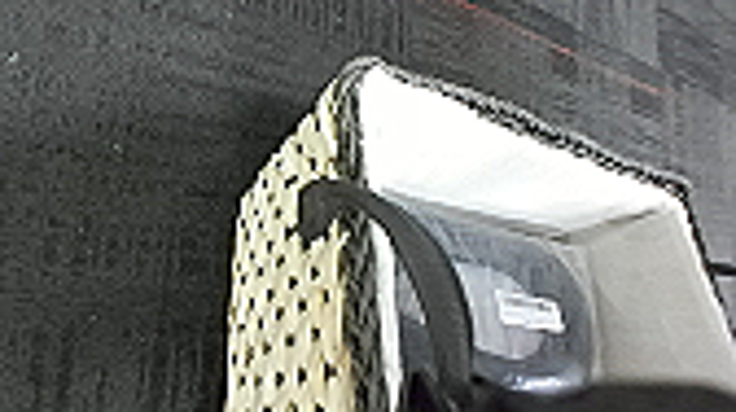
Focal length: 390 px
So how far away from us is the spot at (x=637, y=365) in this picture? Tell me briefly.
That's 15.7 inches.
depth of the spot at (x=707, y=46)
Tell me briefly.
36.5 inches, roughly.
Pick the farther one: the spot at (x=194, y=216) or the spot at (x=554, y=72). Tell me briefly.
the spot at (x=554, y=72)
